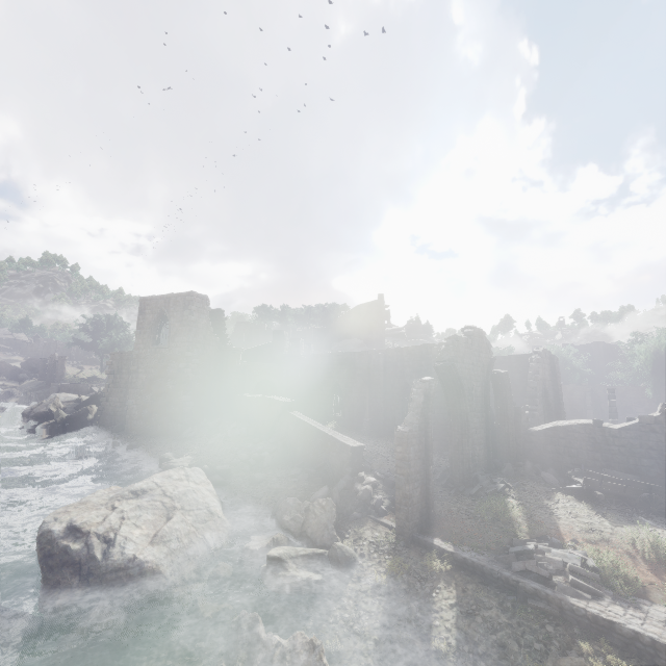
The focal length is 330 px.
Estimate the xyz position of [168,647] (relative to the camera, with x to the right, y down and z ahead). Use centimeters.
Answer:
(-455, 869, 919)

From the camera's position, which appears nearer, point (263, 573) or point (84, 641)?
point (84, 641)

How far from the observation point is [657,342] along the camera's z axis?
3769 centimetres

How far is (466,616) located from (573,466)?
508 inches

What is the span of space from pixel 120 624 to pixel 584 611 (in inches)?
469

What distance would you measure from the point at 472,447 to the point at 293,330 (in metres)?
60.7

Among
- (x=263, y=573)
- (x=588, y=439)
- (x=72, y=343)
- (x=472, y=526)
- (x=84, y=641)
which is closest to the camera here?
(x=84, y=641)

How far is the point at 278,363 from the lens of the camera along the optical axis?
35094 millimetres

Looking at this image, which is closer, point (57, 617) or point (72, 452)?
point (57, 617)

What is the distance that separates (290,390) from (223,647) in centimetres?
2512

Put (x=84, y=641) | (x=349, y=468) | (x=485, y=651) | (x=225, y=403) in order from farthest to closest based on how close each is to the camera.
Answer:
1. (x=225, y=403)
2. (x=349, y=468)
3. (x=84, y=641)
4. (x=485, y=651)

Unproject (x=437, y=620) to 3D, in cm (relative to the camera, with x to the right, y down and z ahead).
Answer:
(274, 754, 873)

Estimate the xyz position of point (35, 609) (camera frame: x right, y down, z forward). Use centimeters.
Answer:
(-928, 863, 1041)

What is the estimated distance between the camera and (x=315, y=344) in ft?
224

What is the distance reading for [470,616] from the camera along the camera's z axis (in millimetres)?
8711

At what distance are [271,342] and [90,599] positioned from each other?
2745cm

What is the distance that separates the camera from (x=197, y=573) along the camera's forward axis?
11.3 meters

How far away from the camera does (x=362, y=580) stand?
10469 mm

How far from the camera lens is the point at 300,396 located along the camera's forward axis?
3388 cm

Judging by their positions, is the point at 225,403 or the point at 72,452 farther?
the point at 225,403

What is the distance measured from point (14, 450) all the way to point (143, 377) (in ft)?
33.0

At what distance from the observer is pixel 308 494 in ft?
51.3

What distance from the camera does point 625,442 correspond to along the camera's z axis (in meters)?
16.4
